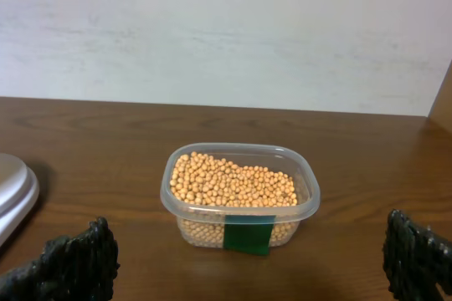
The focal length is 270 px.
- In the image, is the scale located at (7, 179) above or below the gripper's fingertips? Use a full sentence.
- The scale located at (7, 179) appears above the gripper's fingertips in the image.
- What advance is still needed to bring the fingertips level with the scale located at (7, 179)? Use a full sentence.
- Looking down the gripper's axis, the fingertips are behind the scale located at (7, 179) by 0.180 metres.
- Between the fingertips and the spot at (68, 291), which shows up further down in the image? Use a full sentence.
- The spot at (68, 291) is further down in the image.
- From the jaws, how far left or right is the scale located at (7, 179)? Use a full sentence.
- Relative to the jaws, the side-to-side position of the scale located at (7, 179) is 0.259 metres to the left.
